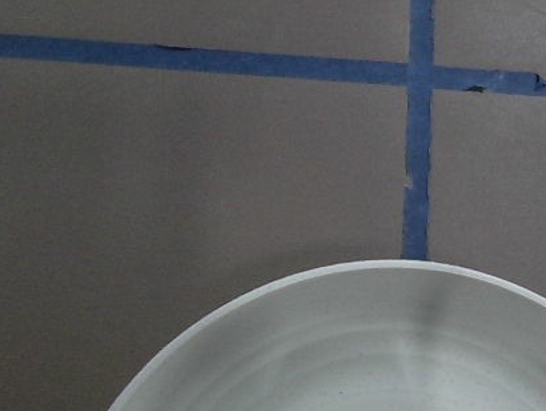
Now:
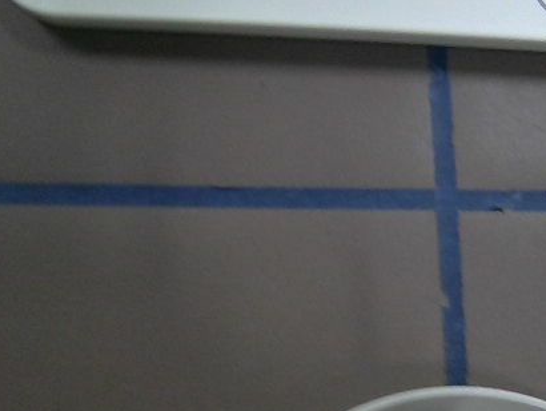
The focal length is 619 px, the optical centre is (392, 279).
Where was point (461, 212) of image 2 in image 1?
[435, 90]
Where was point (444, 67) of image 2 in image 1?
out of view
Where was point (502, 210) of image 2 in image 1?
[482, 90]
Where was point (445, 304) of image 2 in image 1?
[408, 186]
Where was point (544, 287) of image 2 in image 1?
[521, 175]
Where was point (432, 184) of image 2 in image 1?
[405, 58]
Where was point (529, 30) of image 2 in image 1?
out of view
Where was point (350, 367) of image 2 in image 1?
[296, 245]
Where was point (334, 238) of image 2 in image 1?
[291, 107]
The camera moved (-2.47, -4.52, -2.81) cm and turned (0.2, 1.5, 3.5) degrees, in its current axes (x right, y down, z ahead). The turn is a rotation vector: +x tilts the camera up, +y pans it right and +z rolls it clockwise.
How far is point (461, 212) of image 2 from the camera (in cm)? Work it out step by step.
In image 1: (435, 90)
Lens distortion: small
Corrected for the turn = (435, 90) rotated by (-0.2, -1.5, -3.5) degrees = (407, 91)
Shift in y = 91 − 212 = -121 px
Pixels from centre = 91 − 279 = -188 px
Depth = (focal length × move down − pixels from centre × move ahead) / shift = (619 × (-4.52) − (-188) × (-2.81)) / (-121) = (-2797.88 − 528.28) / (-121) = -3326.16 / (-121) = 27.5 cm
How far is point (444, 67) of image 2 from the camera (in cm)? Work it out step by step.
In image 1: out of view, so can't triangulate
Depth by eye ≈ 29.1 cm
